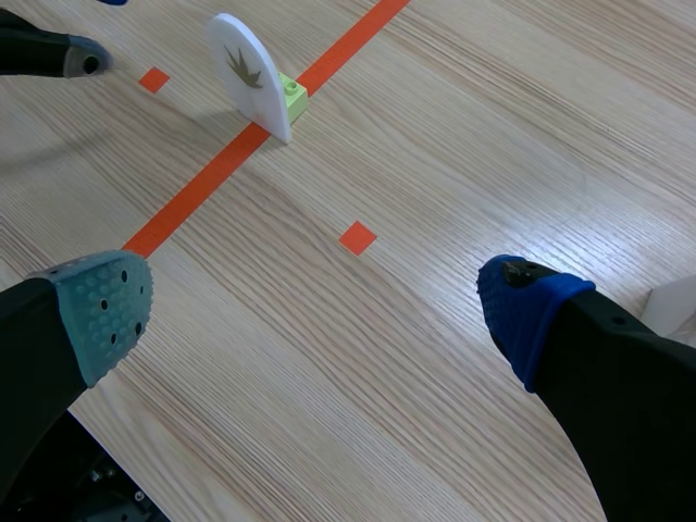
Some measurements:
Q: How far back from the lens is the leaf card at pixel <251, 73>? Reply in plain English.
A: Somewhere near 0.273 m.
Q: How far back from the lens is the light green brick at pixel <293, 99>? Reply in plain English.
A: 0.312 m.
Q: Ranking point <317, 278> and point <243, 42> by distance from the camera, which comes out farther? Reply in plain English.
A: It's point <317, 278>.
